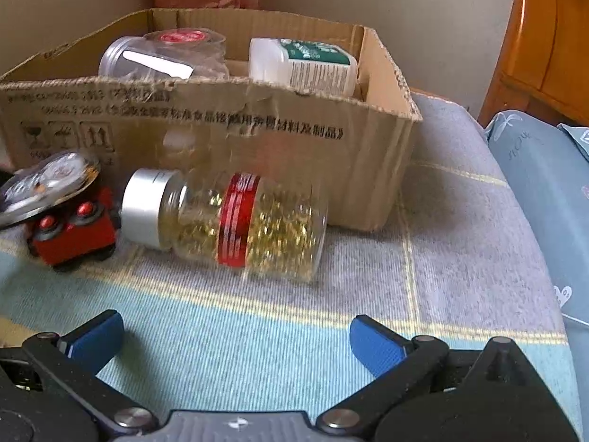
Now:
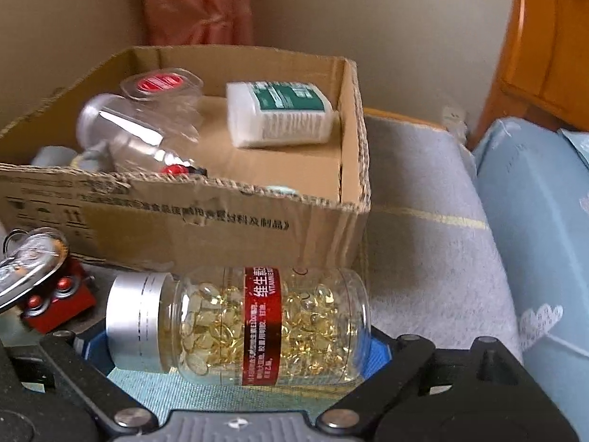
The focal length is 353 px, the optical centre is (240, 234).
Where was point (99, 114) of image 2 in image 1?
[122, 55]
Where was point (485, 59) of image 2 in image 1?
[486, 54]
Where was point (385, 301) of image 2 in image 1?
[425, 239]
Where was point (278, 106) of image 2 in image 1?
[306, 56]
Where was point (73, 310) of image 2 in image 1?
[90, 243]
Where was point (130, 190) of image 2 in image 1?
[171, 95]
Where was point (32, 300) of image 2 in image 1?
[45, 221]
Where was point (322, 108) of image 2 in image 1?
[347, 62]
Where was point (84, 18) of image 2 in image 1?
out of view
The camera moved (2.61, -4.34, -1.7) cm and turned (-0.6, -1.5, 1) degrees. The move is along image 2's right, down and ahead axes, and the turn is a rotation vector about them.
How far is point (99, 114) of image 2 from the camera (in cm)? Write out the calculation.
Match in image 1: (122, 55)
Lens distortion: too large to triangulate
Depth by eye ≈ 24.4 cm
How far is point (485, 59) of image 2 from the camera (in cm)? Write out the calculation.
Match in image 1: (486, 54)
Lens distortion: too large to triangulate
Depth by eye ≈ 74.4 cm
